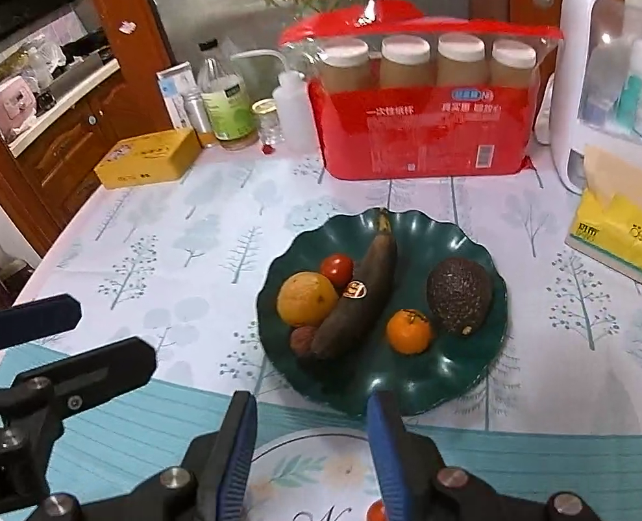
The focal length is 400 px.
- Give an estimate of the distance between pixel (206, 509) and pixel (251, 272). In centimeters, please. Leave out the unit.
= 39.3
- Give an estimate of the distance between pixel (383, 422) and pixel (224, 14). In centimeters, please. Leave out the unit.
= 71.3
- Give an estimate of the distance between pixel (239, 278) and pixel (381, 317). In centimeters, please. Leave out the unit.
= 17.3
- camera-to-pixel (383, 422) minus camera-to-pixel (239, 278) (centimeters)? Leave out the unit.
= -34.3
